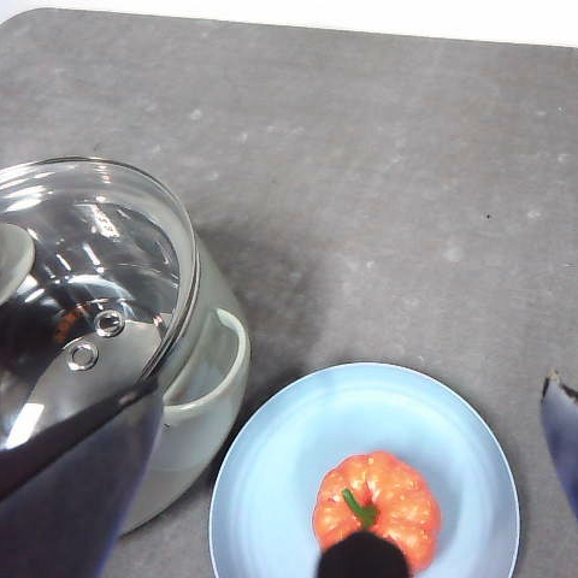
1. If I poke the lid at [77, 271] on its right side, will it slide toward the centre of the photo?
no
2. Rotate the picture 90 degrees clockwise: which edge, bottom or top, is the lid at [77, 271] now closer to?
top
